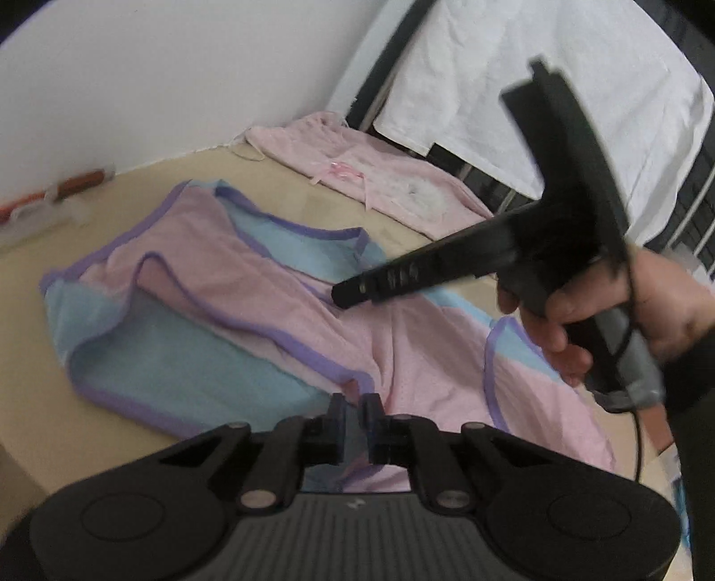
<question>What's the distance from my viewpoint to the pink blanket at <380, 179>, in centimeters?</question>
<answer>The depth is 54.9 centimeters.</answer>
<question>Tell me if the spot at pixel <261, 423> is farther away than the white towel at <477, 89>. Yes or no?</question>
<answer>no</answer>
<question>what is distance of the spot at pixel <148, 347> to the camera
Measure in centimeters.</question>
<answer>I'd estimate 14.9 centimeters.</answer>
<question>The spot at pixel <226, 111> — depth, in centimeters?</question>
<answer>Roughly 37.5 centimeters.</answer>
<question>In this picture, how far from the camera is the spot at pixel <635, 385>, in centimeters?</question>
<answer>About 12.9 centimeters.</answer>
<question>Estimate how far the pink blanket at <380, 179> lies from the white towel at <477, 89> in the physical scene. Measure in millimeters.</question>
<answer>It's about 335 millimeters.</answer>
